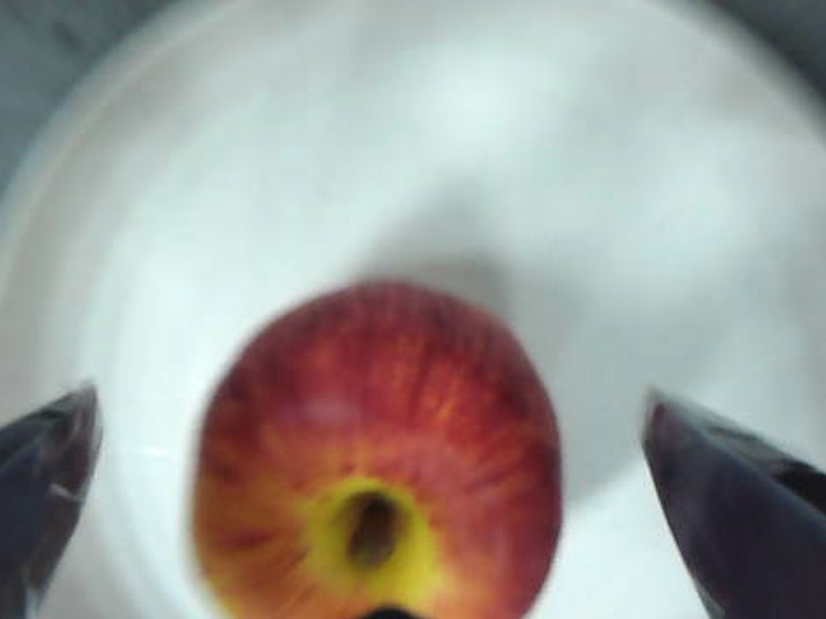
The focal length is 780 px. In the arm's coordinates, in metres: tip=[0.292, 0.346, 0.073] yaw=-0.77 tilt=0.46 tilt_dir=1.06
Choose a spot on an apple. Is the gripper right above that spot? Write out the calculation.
Apple: pixel (378, 492)
Where the gripper would land: (376, 408)
Gap right in the image ≈ 0.002 m
Gap up in the image ≈ -0.012 m
Image right, in the arm's axes = (cos(yaw), sin(yaw)) = (cos(-0.77), sin(-0.77)) = (0.718, -0.696)
Image up, in the arm's axes = (-sin(yaw), cos(yaw)) = (0.696, 0.718)
Move = gap right · image right + gap up · image up = 0.002 · (0.718, -0.696) + (-0.012) · (0.696, 0.718) = (-0.007, -0.010) m
New position = tip + move = (0.292, 0.346) + (-0.007, -0.010) = (0.285, 0.336) m
Length of the move = √((-0.007)² + (-0.010)²) = 0.012 m
Lined up (within 0.02 m)? 0.012 < 0.02, so yes
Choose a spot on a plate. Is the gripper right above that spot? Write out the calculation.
Plate: pixel (503, 153)
Where the gripper would land: (376, 408)
Gap right in the image ≈ 0.023 m
Gap up in the image ≈ 0.052 m
Image right, in the arm's axes = (cos(yaw), sin(yaw)) = (cos(-0.77), sin(-0.77)) = (0.718, -0.696)
Image up, in the arm's axes = (-sin(yaw), cos(yaw)) = (0.696, 0.718)
Move = gap right · image right + gap up · image up = 0.023 · (0.718, -0.696) + 0.052 · (0.696, 0.718) = (0.053, 0.021) m
New position = tip + move = (0.292, 0.346) + (0.053, 0.021) = (0.345, 0.367) m
Length of the move = √(0.053² + 0.021²) = 0.057 m
Lined up (within 0.02 m)? 0.057 ≥ 0.02, so no
